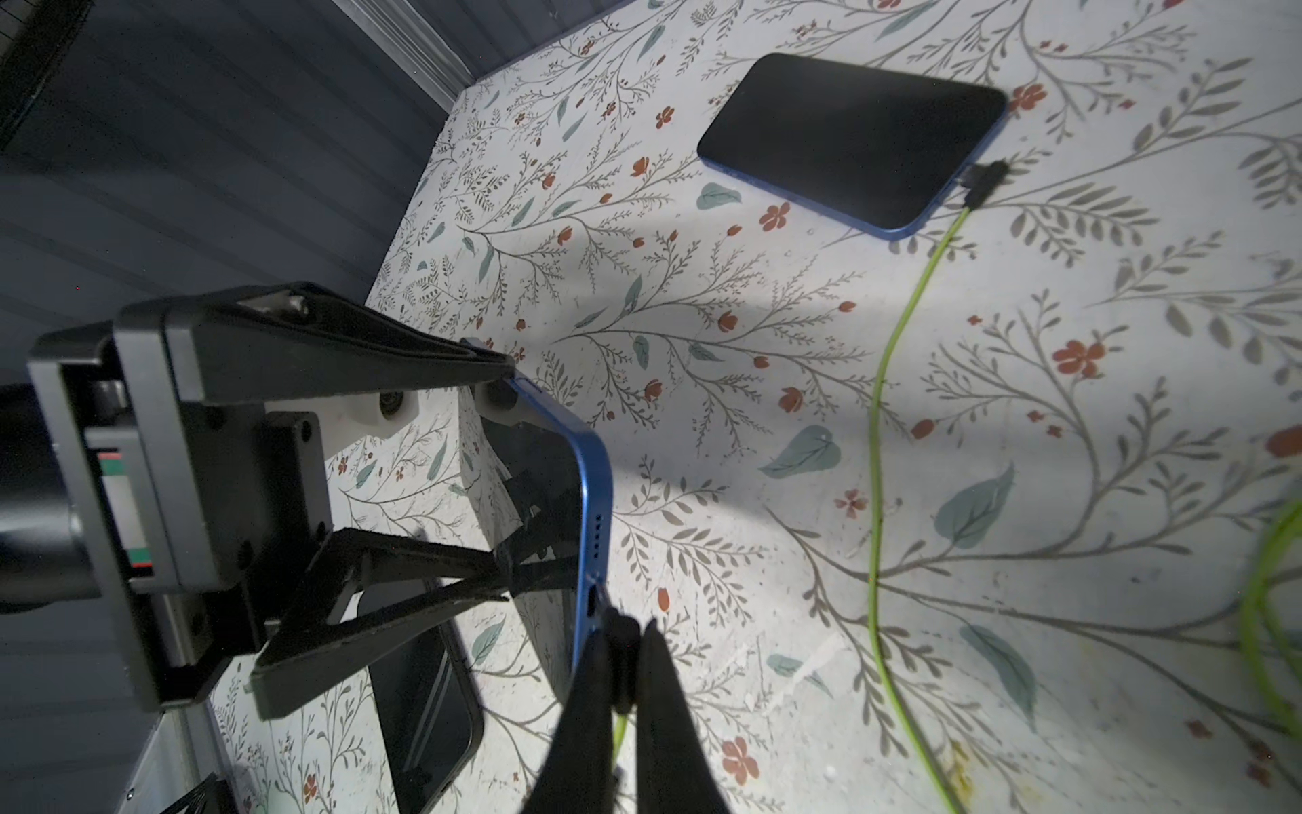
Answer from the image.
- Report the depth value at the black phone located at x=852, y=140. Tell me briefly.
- I'd say 229 millimeters.
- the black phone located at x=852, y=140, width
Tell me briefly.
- About 78 millimeters.
